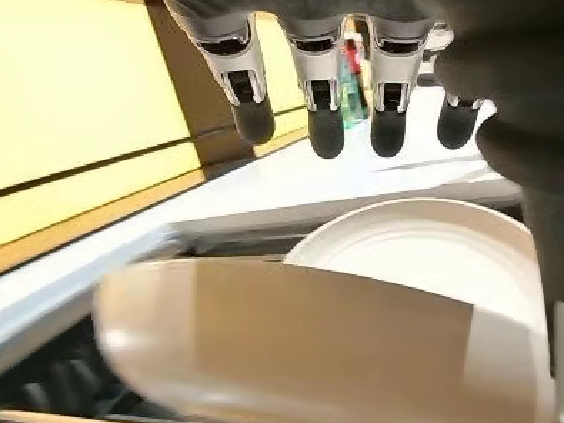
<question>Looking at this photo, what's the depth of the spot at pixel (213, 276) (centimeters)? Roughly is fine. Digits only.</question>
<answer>13</answer>
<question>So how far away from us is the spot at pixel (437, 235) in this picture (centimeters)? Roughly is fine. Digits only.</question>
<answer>28</answer>
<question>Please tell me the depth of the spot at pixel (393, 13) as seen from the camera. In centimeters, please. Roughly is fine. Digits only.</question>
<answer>10</answer>
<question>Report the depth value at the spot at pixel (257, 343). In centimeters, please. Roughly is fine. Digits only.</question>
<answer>13</answer>
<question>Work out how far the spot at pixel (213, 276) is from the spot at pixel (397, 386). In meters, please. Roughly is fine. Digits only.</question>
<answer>0.06</answer>
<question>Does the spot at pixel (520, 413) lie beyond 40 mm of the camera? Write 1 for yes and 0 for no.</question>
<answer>1</answer>
